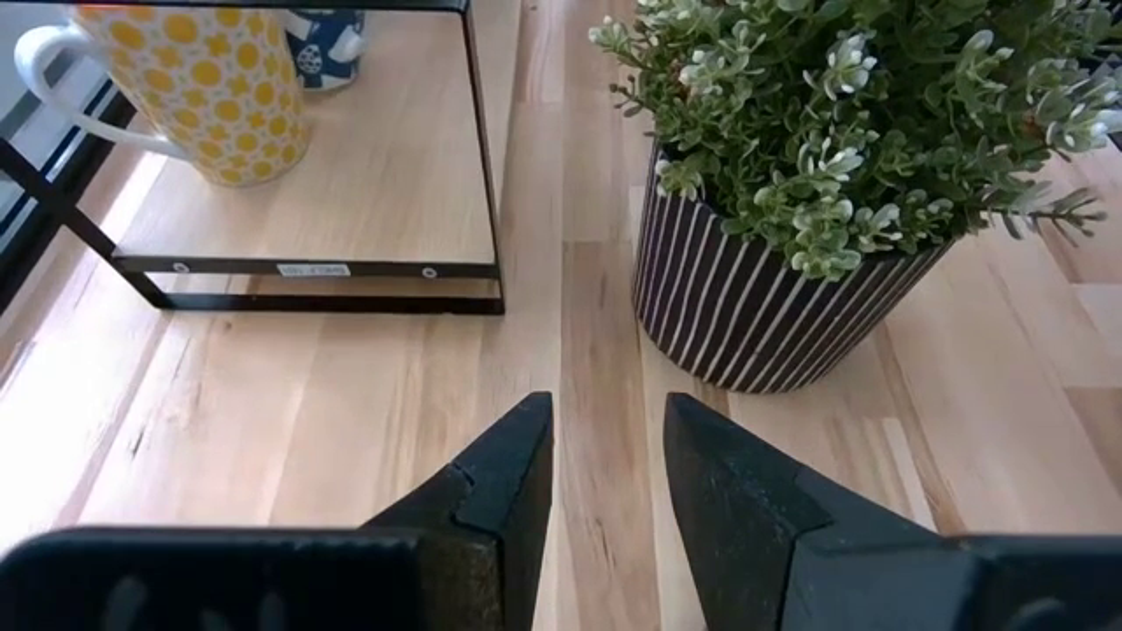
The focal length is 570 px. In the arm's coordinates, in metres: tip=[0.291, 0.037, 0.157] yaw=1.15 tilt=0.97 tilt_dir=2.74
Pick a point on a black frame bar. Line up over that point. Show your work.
Black frame bar: at (56, 207)
Where the gripper would land: (596, 591)
Gap right in the image ≈ -0.251 m
Gap up in the image ≈ 0.147 m
Image right, in the arm's axes = (cos(yaw), sin(yaw)) = (cos(1.15), sin(1.15)) = (0.408, 0.913)
Image up, in the arm's axes = (-sin(yaw), cos(yaw)) = (-0.913, 0.408)
Move = gap right × image right + gap up × image up = -0.251 × (0.408, 0.913) + 0.147 × (-0.913, 0.408) = (-0.237, -0.169) m
Target = tip + move = (0.291, 0.037) + (-0.237, -0.169) = (0.054, -0.132) m
Length of the move = √((-0.237)² + (-0.169)²) = 0.291 m
Lined up already (within 0.02 m)? 0.291 ≥ 0.02, so no
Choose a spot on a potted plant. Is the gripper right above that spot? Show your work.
Potted plant: at (863, 116)
Where the gripper would land: (596, 591)
Gap right in the image ≈ 0.076 m
Gap up in the image ≈ 0.094 m
Image right, in the arm's axes = (cos(yaw), sin(yaw)) = (cos(1.15), sin(1.15)) = (0.408, 0.913)
Image up, in the arm's axes = (-sin(yaw), cos(yaw)) = (-0.913, 0.408)
Move = gap right × image right + gap up × image up = 0.076 × (0.408, 0.913) + 0.094 × (-0.913, 0.408) = (-0.055, 0.108) m
Target = tip + move = (0.291, 0.037) + (-0.055, 0.108) = (0.236, 0.145) m
Length of the move = √((-0.055)² + 0.108²) = 0.121 m
Lined up (within 0.02 m)? 0.121 ≥ 0.02, so no
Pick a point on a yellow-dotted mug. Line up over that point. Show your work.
Yellow-dotted mug: at (197, 62)
Where the gripper would land: (596, 591)
Gap right in the image ≈ -0.180 m
Gap up in the image ≈ 0.196 m
Image right, in the arm's axes = (cos(yaw), sin(yaw)) = (cos(1.15), sin(1.15)) = (0.408, 0.913)
Image up, in the arm's axes = (-sin(yaw), cos(yaw)) = (-0.913, 0.408)
Move = gap right × image right + gap up × image up = -0.180 × (0.408, 0.913) + 0.196 × (-0.913, 0.408) = (-0.252, -0.084) m
Target = tip + move = (0.291, 0.037) + (-0.252, -0.084) = (0.039, -0.047) m
Length of the move = √((-0.252)² + (-0.084)²) = 0.266 m
Lined up already (within 0.02 m)? 0.266 ≥ 0.02, so no
